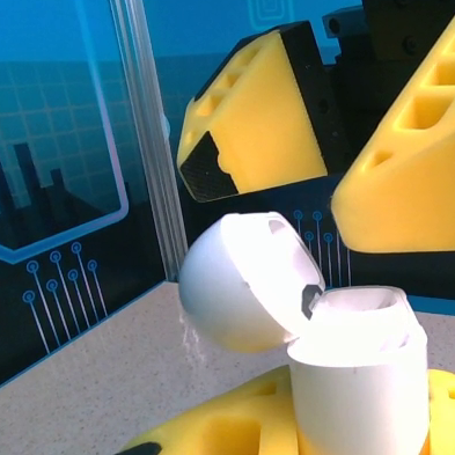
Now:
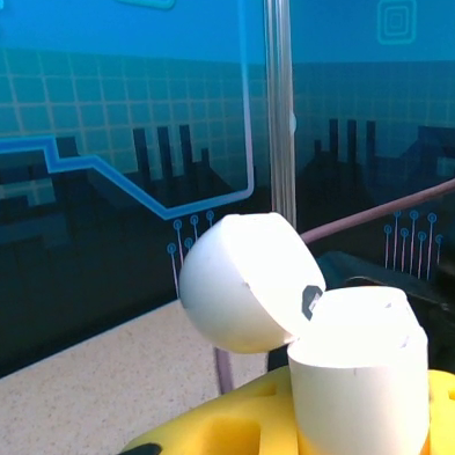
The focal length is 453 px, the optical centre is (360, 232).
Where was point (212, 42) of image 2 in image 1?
[43, 37]
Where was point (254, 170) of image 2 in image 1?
[125, 187]
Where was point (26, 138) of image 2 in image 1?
out of view
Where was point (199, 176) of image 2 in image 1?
[53, 204]
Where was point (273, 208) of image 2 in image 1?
[157, 226]
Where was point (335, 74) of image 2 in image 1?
[207, 68]
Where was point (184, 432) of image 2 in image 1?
on the gripper
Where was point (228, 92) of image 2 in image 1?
[77, 97]
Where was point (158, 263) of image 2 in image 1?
[12, 318]
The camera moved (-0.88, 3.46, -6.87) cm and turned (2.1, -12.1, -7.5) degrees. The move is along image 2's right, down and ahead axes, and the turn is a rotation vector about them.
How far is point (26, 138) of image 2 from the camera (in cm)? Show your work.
Same point in image 1: out of view, so can't triangulate
Depth by eye: about 57.8 cm
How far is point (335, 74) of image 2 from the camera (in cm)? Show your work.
Same point in image 1: (207, 68)
Lens distortion: small
With the camera's turn undone = (207, 68) rotated by (-2.1, 12.1, 7.5) degrees = (329, 81)
Shift in y = 81 - 74 = 7 px, too small to triangulate
Depth by eye: about 87.2 cm
